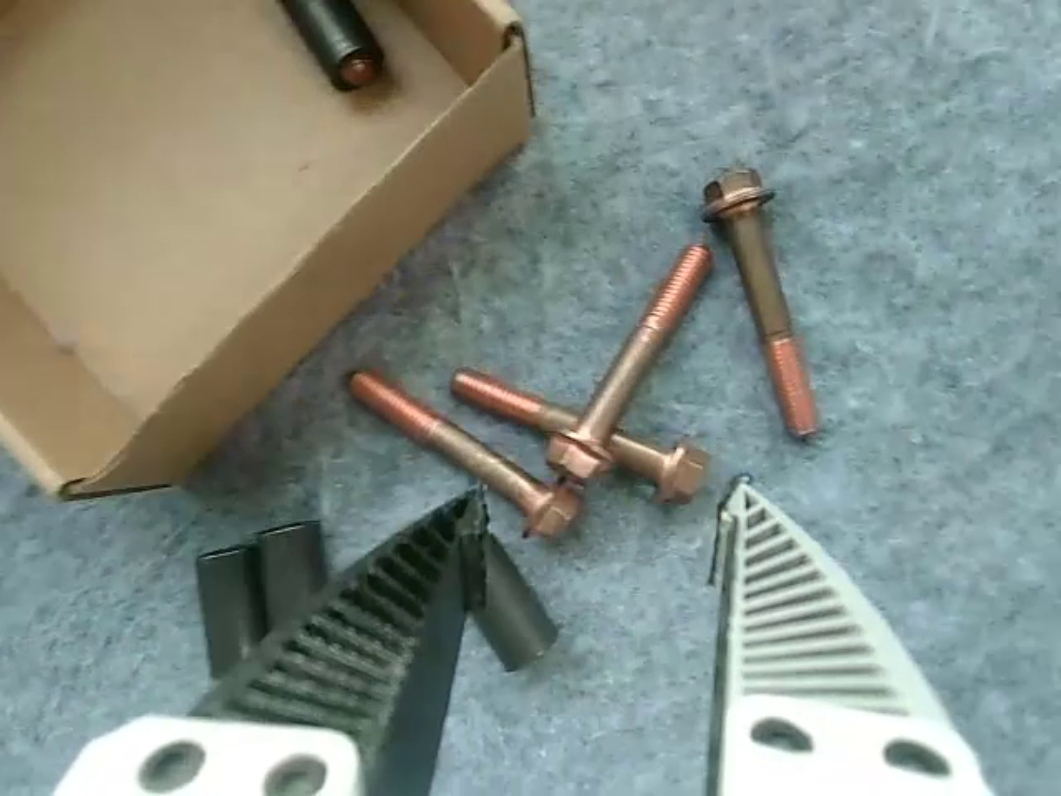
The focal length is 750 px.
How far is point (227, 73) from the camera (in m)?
0.23
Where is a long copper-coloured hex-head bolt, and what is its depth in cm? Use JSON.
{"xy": [551, 506], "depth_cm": 20.0}
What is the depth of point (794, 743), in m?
0.08
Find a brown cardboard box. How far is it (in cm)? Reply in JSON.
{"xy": [204, 203], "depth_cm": 22.6}
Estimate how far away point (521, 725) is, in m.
0.21
